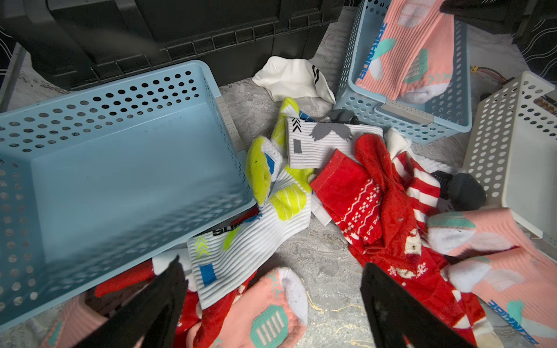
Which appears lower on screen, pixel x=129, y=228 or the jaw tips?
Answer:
The jaw tips.
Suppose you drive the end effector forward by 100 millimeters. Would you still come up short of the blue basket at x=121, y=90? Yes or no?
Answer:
Yes.
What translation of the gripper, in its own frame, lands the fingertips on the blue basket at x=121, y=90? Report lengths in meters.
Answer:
Left by 0.203 meters; up by 0.053 meters; forward by 0.210 meters.
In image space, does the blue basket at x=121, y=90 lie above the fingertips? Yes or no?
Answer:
Yes.
